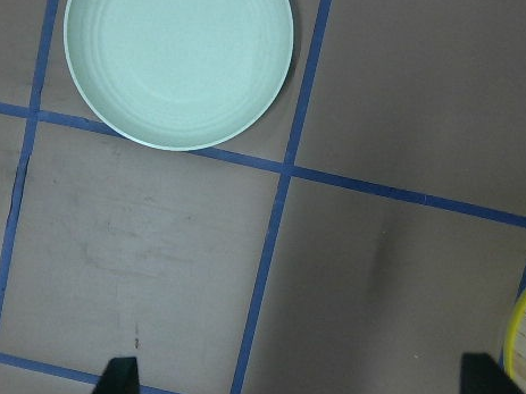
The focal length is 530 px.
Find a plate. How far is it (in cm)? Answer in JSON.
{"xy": [178, 30], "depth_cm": 47.9}
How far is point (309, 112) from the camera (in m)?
0.486
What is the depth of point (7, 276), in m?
0.506
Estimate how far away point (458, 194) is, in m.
0.489
